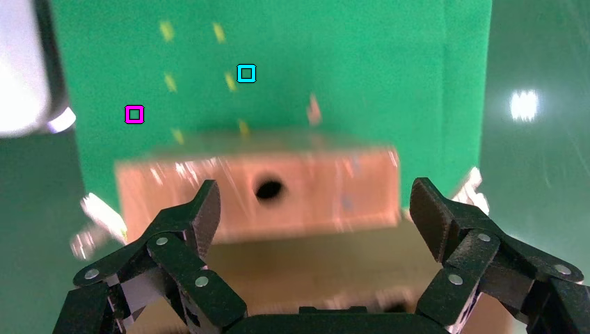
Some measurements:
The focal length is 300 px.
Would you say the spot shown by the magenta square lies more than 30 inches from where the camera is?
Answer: No
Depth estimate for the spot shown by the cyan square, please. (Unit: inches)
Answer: It's about 15.1 inches away.
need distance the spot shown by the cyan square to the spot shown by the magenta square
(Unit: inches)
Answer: Best guess: 5.9 inches.
